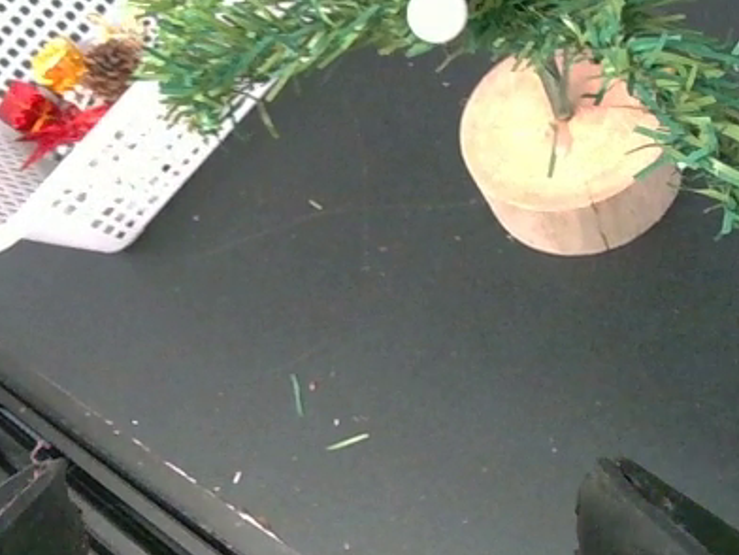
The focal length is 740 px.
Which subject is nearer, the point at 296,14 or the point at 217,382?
the point at 296,14

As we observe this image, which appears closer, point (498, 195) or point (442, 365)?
point (498, 195)

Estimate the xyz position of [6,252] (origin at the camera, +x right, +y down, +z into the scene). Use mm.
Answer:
(-275, -19, 537)

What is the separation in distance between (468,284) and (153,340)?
19.8 centimetres

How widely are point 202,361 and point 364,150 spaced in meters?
0.16

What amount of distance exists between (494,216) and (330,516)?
17.1cm

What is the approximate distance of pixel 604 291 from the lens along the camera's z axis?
0.35 meters

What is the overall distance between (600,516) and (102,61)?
20.03 inches

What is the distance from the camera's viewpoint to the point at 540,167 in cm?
33.2

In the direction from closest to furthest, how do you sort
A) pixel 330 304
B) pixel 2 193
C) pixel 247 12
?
pixel 247 12
pixel 330 304
pixel 2 193

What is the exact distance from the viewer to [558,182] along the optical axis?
32.6cm

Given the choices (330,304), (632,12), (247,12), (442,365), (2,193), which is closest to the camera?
(632,12)

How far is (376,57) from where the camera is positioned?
462 mm

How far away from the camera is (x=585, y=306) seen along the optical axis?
353mm

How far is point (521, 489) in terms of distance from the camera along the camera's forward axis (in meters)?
0.33

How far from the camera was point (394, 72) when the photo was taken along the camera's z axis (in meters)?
0.45

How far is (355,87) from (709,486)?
291 mm

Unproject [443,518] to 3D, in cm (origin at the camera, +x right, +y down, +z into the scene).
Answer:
(3.3, 10.8, 34.2)

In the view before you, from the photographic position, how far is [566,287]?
36.0 cm

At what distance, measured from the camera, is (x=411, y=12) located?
194 millimetres

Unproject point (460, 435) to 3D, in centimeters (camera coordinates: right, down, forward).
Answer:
(4.2, 7.3, 35.4)

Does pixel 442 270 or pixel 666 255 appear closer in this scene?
pixel 666 255

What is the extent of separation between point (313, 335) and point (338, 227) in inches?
2.54
